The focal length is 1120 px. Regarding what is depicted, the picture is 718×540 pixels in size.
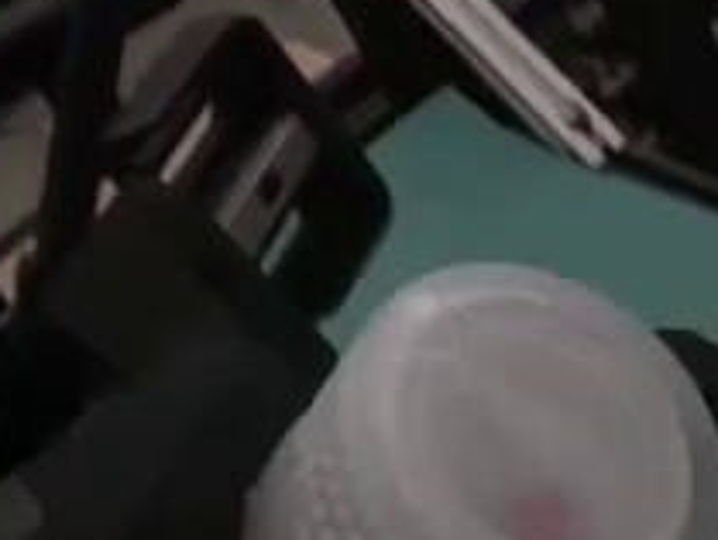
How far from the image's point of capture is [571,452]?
0.277ft

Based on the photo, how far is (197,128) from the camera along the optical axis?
8.30 inches

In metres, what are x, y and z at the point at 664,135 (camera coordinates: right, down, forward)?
(0.163, -0.072, 0.593)

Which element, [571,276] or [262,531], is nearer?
[262,531]

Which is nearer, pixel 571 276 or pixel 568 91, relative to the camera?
pixel 571 276

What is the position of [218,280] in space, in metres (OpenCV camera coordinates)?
(-0.021, 0.001, 0.168)

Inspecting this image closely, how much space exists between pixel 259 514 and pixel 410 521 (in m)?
0.019

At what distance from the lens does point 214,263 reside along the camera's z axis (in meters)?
0.170

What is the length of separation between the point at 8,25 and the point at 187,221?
66.1 cm

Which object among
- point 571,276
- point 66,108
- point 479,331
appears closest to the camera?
point 479,331

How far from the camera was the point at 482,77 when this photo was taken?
18.80 inches

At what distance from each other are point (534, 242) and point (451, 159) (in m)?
0.078

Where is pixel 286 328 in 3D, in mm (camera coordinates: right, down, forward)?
(-11, 9, 177)

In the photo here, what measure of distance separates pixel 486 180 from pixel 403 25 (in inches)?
3.50

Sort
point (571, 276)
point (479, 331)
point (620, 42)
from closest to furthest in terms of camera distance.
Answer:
point (479, 331) → point (571, 276) → point (620, 42)

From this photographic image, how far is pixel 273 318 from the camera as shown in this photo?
0.571 ft

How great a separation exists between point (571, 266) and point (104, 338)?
263 millimetres

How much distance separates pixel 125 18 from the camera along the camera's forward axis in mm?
449

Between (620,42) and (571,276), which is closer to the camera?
(571,276)

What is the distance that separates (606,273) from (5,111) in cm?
55.3

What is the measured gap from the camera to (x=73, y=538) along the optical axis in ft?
0.220

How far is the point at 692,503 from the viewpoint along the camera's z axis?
0.279ft

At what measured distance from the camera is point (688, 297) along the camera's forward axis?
0.363m
